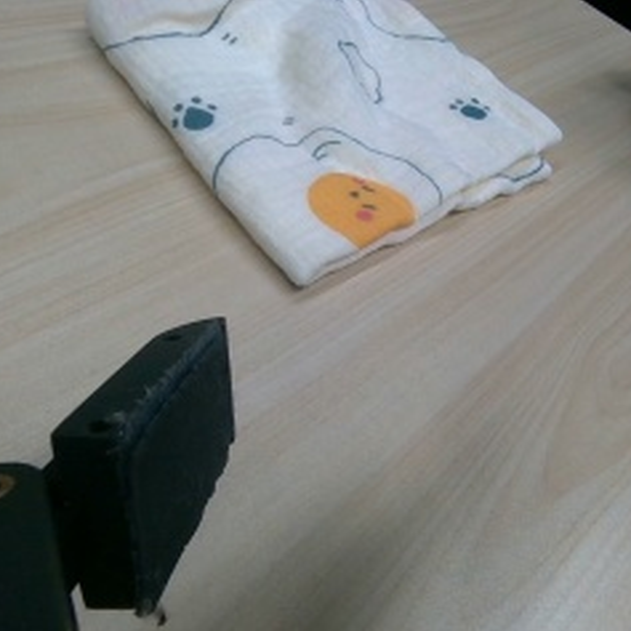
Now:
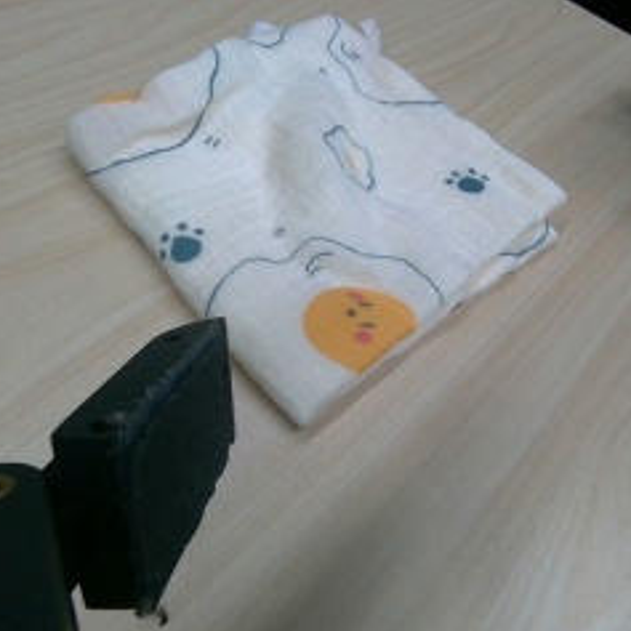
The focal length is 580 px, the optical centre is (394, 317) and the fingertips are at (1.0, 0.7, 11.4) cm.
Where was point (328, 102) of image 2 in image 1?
[344, 20]
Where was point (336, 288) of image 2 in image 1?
[341, 174]
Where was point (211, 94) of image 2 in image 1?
out of view
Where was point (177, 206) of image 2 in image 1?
[192, 83]
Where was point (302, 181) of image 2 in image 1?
[314, 79]
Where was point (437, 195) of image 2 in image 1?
[441, 116]
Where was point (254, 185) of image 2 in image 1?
[267, 81]
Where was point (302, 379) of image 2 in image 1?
[303, 240]
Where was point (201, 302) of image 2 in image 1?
[209, 166]
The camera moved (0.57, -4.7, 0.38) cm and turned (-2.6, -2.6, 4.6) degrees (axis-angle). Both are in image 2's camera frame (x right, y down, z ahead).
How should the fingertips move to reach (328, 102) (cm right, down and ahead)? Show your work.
Same point in image 1: (344, 20)
Lens distortion: small
Without the rotation = (344, 20) rotated by (2.6, 2.6, -4.6) degrees = (344, -9)
Disparity in y = -9 - 102 = -111 px
Pixels from centre = -9 - 317 = -326 px
Depth = (focal length * move down - pixels from centre * move ahead) / disparity = (580 * (-4.7) - (-326) * 0.38) / (-111) = (-2726 - (-123.88)) / (-111) = -2602.12 / (-111) = 23.4 cm
Right of the camera = (x - centre x) * depth / focal length = (328 - 394) * 23.4 / 580 = -2.7 cm
Down from the camera = (y - centre y) * depth / focal length = (102 - 317) * 23.4 / 580 = -8.7 cm
From the fingertips = (right, down, depth) - fingertips = (-2.7, -8.7, 23.4) - (1.0, 0.7, 11.4) = (-3.7, -9.4, 12.0) cm
If I closed now, would that point be between the fingertips? no
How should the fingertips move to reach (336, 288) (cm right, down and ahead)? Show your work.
Same point in image 1: (341, 174)
Lens distortion: small
Without the rotation = (341, 174) rotated by (2.6, 2.6, -4.6) degrees = (355, 150)
Disparity in y = 150 - 288 = -138 px
Pixels from centre = 150 - 317 = -167 px
Depth = (focal length * move down - pixels from centre * move ahead) / disparity = (580 * (-4.7) - (-167) * 0.38) / (-138) = (-2726 - (-63.46)) / (-138) = -2662.54 / (-138) = 19.3 cm
Right of the camera = (x - centre x) * depth / focal length = (336 - 394) * 19.3 / 580 = -1.9 cm
Down from the camera = (y - centre y) * depth / focal length = (288 - 317) * 19.3 / 580 = -1.0 cm
From the fingertips = (right, down, depth) - fingertips = (-1.9, -1.0, 19.3) - (1.0, 0.7, 11.4) = (-2.9, -1.7, 7.9) cm
If I closed now, would that point be between the fingertips? no
